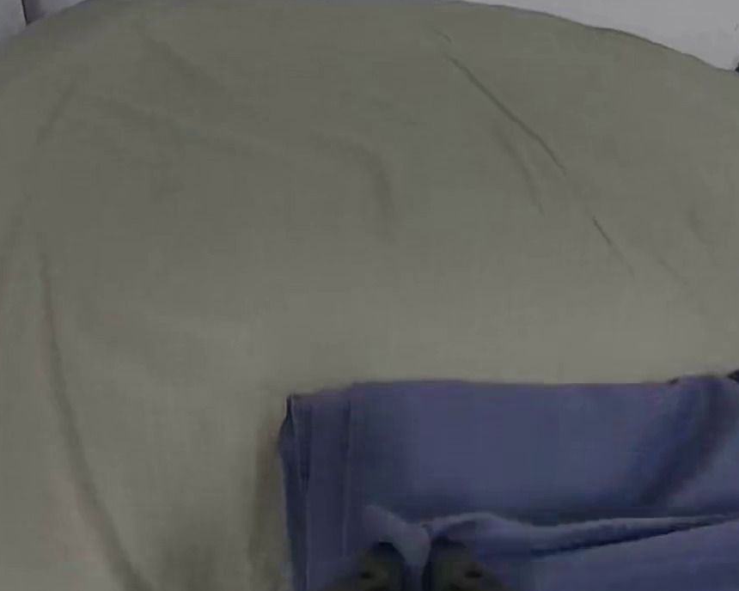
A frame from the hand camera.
estimated depth of the spot at pixel x=582, y=211: 315 mm
distance from the spot at pixel x=168, y=173 to the spot at pixel x=582, y=211: 290 mm
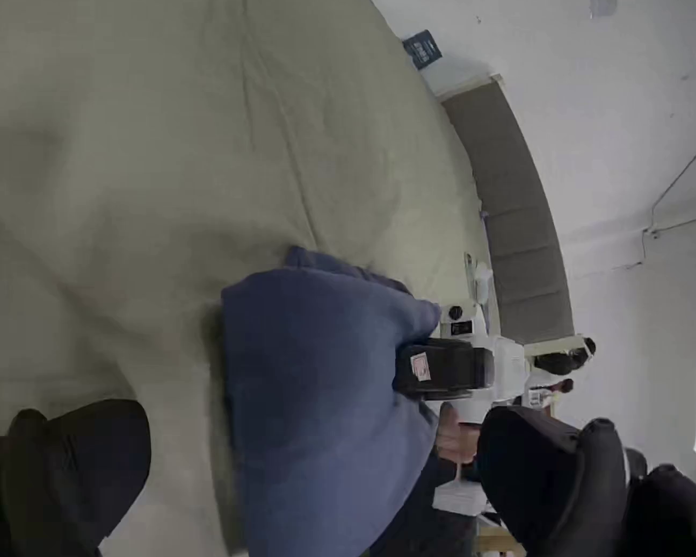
estimated depth of the spot at pixel x=437, y=120: 877 mm
distance from the spot at pixel x=92, y=66 to the spot at pixel x=437, y=120: 989 mm
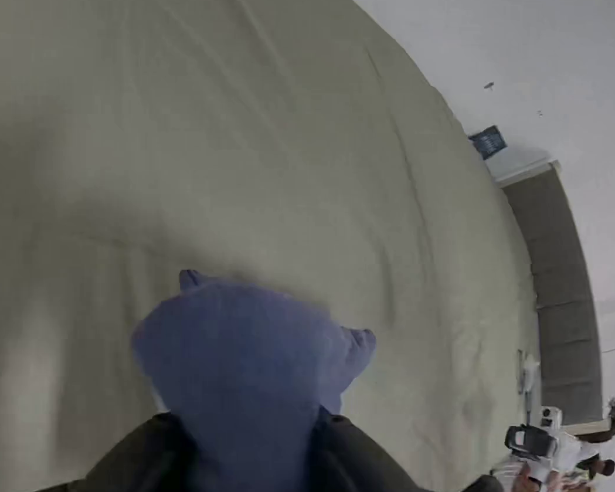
estimated depth of the spot at pixel x=376, y=259: 372 mm
distance from the spot at pixel x=336, y=197 to the spot at pixel x=476, y=355: 469 mm
